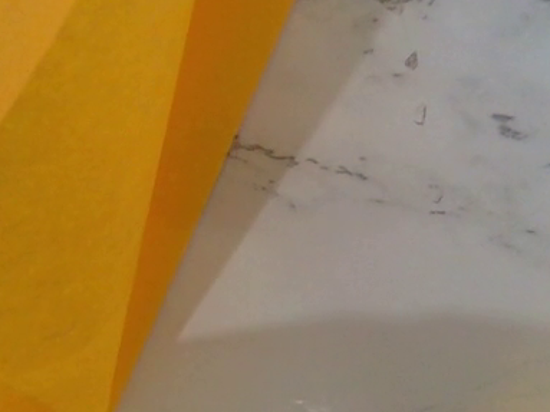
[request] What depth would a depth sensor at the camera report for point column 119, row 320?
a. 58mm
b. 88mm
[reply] b. 88mm
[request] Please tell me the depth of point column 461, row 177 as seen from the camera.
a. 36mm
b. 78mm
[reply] b. 78mm
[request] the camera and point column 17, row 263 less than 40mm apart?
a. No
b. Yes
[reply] a. No
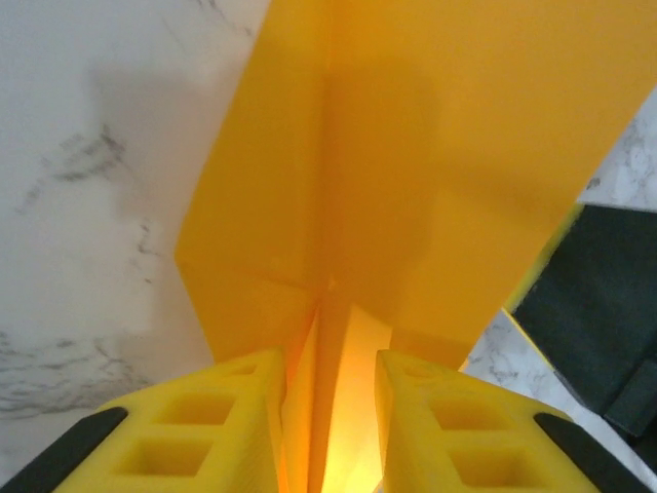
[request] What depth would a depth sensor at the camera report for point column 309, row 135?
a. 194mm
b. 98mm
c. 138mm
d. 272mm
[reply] b. 98mm
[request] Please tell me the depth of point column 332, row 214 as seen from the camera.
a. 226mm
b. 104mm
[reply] b. 104mm
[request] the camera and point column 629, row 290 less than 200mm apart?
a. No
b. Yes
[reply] b. Yes
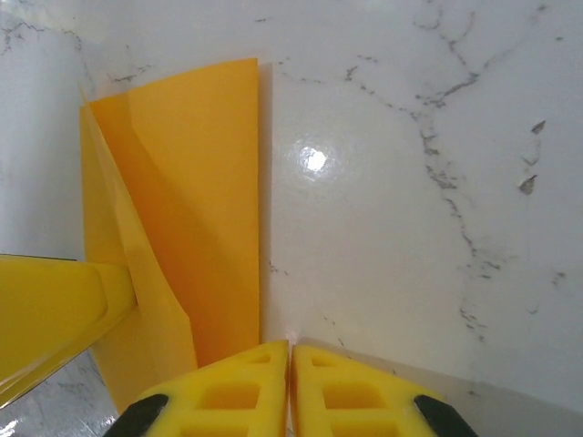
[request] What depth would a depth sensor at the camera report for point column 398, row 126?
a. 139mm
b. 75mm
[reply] b. 75mm
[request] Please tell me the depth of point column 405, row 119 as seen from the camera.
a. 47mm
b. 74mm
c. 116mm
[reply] b. 74mm
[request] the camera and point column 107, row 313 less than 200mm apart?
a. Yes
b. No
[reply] a. Yes
